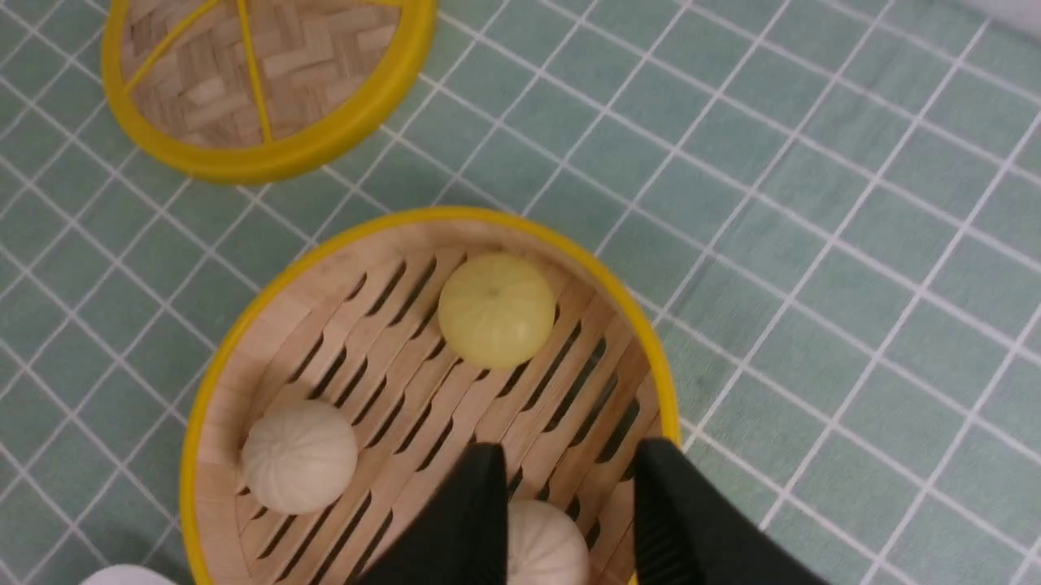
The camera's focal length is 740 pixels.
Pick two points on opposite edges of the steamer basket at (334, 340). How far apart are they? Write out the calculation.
Real size: about 21.9 cm
Edge pixels: (197, 397), (673, 395)
Size in pixels = sqrt((673 - 197)^2 + (397 - 395)^2) = 476 px
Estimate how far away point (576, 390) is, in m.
0.36
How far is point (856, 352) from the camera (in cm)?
36.3
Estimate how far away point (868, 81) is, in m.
0.41
